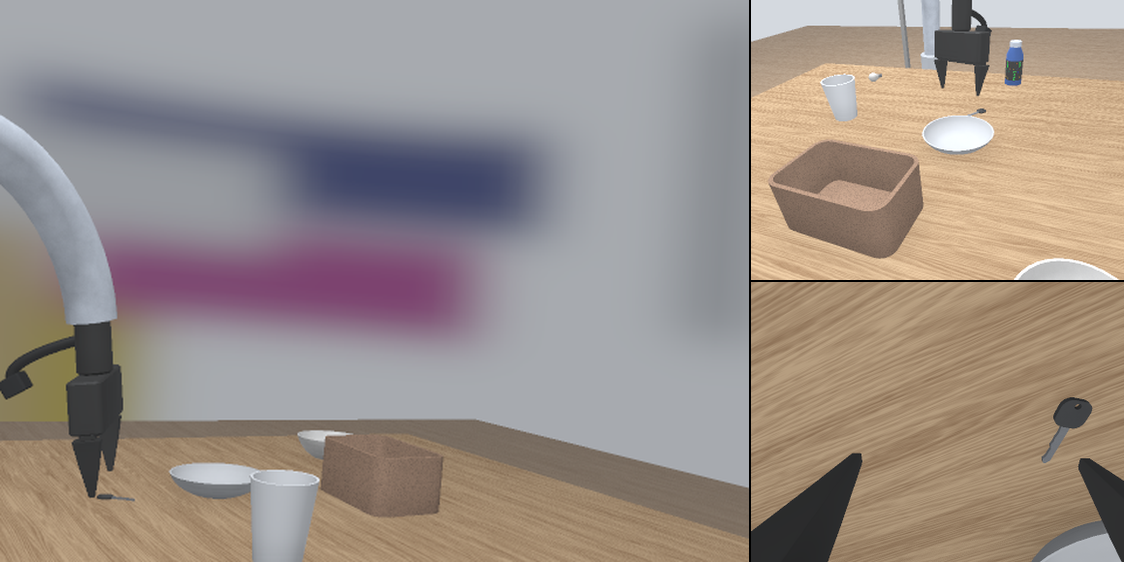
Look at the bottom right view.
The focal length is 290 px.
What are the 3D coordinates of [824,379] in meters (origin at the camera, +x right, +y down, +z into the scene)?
(-0.062, -0.024, 0.157)

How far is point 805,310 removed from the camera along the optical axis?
135 mm

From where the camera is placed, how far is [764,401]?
16.5cm

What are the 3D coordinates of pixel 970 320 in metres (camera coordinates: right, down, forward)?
(0.016, -0.050, 0.139)

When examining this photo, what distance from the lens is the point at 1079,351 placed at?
0.15 metres

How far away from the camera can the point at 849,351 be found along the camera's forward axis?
0.15 m

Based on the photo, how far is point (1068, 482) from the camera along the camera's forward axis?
0.21m

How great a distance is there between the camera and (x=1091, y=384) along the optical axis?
0.16 meters

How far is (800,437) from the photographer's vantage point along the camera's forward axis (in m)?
0.18

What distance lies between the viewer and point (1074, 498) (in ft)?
0.72

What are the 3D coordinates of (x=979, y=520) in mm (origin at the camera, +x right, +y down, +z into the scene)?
(33, 79, 235)

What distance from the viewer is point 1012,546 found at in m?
0.26
